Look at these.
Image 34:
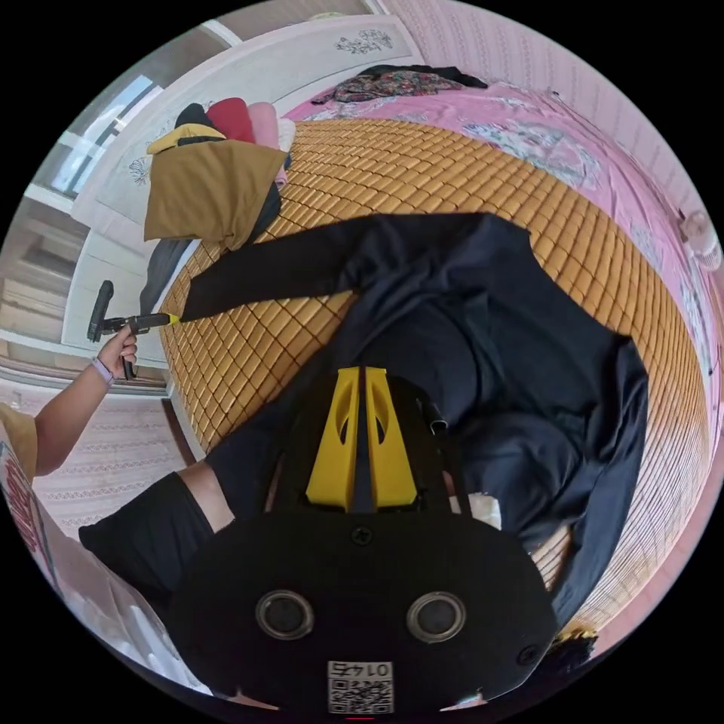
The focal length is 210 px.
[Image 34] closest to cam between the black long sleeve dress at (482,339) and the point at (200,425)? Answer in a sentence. Of the black long sleeve dress at (482,339) and the point at (200,425), the one in front from the camera's view is the black long sleeve dress at (482,339).
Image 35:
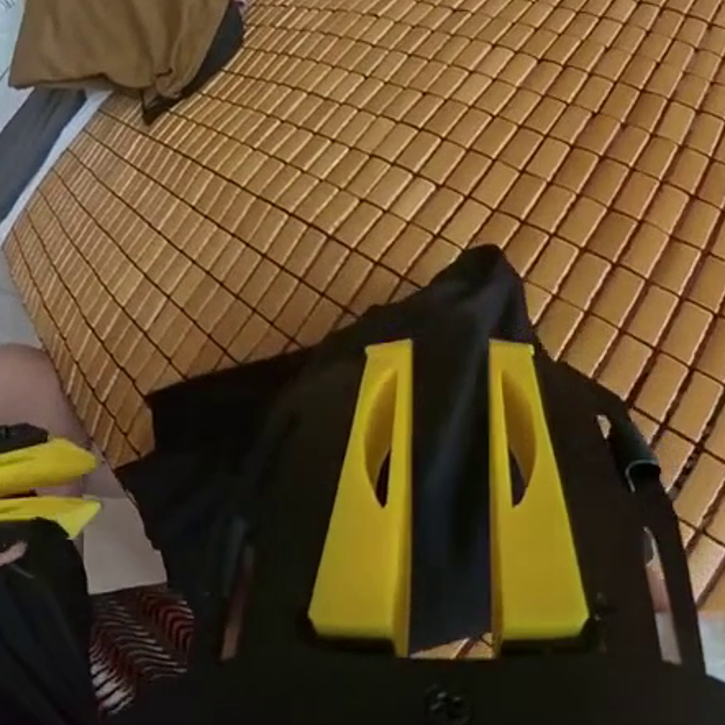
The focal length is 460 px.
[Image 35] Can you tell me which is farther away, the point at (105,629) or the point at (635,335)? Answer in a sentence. As for the point at (105,629) and the point at (635,335), the farther away is the point at (105,629).
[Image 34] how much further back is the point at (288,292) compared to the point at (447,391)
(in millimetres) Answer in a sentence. The difference in camera distance, the point at (288,292) minus the point at (447,391), is 89 mm.
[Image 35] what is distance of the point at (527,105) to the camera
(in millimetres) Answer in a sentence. The estimated depth of the point at (527,105) from the camera is 300 mm.
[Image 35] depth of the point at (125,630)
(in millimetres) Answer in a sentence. The point at (125,630) appears at a camera distance of 413 mm.
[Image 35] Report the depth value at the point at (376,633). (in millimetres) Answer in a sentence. The z-distance from the camera to the point at (376,633) is 59 mm.
